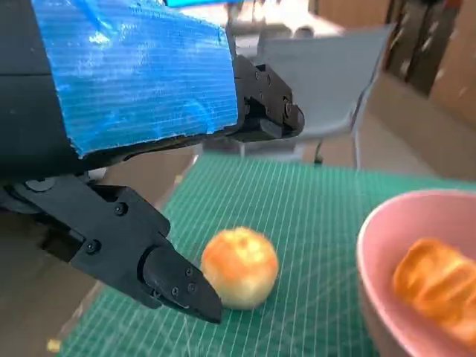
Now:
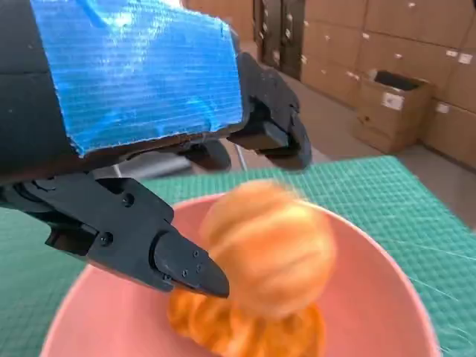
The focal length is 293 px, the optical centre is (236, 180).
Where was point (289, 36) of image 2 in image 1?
[426, 48]
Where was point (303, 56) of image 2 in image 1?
[440, 71]
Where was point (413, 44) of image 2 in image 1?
out of view
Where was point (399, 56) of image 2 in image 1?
out of view
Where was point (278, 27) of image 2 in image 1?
[415, 36]
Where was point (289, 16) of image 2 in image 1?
[433, 26]
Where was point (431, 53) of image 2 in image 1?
out of view
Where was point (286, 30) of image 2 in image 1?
[425, 40]
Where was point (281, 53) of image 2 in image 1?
[412, 64]
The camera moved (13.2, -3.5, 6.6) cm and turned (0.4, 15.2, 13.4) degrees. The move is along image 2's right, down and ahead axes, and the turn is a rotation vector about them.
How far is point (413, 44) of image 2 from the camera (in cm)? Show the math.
Match in image 1: out of view, so can't triangulate
Estimated depth ≈ 160.0 cm
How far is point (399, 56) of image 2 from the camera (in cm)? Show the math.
Match in image 1: out of view, so can't triangulate
Estimated depth ≈ 169.4 cm
